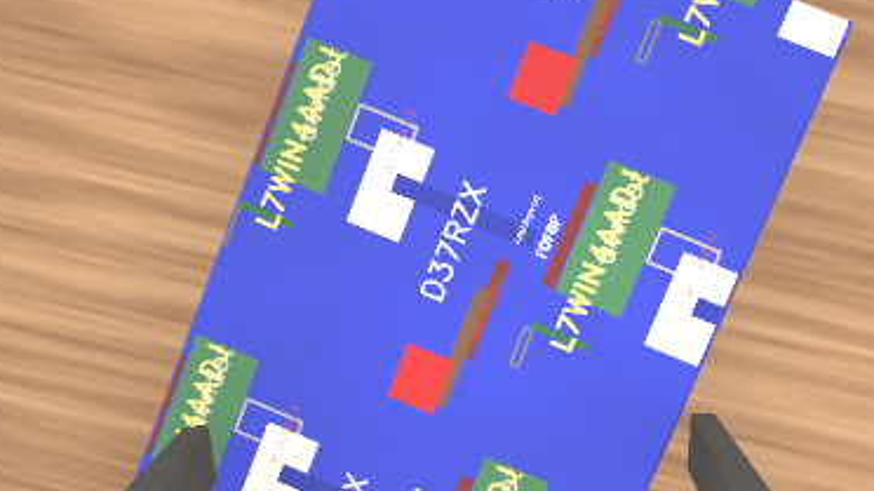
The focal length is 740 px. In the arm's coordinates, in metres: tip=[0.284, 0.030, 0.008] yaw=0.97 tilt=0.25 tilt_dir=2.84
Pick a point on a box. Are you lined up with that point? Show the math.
Box: at (440, 348)
Going straight down, the gripper lands at: (452, 447)
Error right in the picture ≈ -0.002 m
Error up in the picture ≈ 0.018 m
Picture right, in the arm's axes = (cos(yaw), sin(yaw)) = (cos(0.97), sin(0.97)) = (0.565, 0.825)
Picture up, in the arm's axes = (-sin(yaw), cos(yaw)) = (-0.825, 0.565)
Move = error right * picture right + error up * picture up = -0.002 * (0.565, 0.825) + 0.018 * (-0.825, 0.565) = (-0.016, 0.009) m
New position = tip + move = (0.284, 0.030) + (-0.016, 0.009) = (0.268, 0.039) m
Distance to move = sqrt((-0.016)^2 + 0.009^2) = 0.018 m
Lined up (within 0.02 m)? 0.018 < 0.02, so yes
